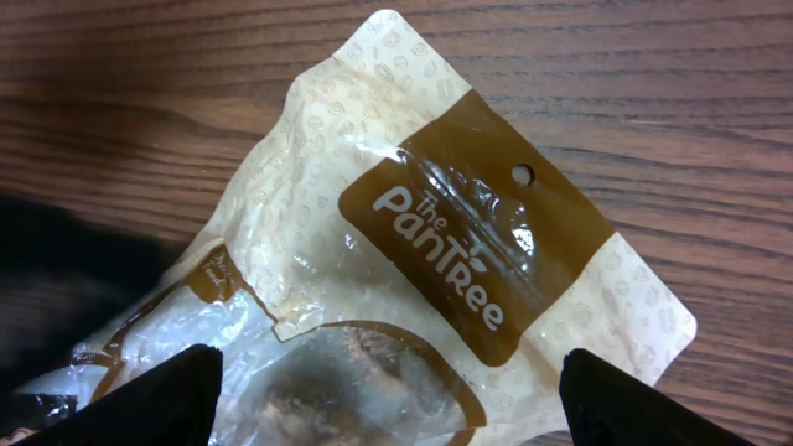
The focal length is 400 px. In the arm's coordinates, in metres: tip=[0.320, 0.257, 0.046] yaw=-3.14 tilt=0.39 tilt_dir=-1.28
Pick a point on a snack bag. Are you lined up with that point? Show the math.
Snack bag: pixel (400, 271)
Where the gripper would land: (408, 314)
Gap right in the image ≈ -0.003 m
Gap up in the image ≈ 0.015 m
Image right, in the arm's axes = (cos(yaw), sin(yaw)) = (cos(-3.14), sin(-3.14)) = (-1.000, -0.002)
Image up, in the arm's axes = (-sin(yaw), cos(yaw)) = (0.002, -1.000)
Move = gap right · image right + gap up · image up = -0.003 · (-1.000, -0.002) + 0.015 · (0.002, -1.000) = (0.003, -0.015) m
Target = tip + move = (0.320, 0.257) + (0.003, -0.015) = (0.323, 0.242) m
Distance to move = √(0.003² + (-0.015)²) = 0.015 m
Lined up (within 0.02 m)? 0.015 < 0.02, so yes
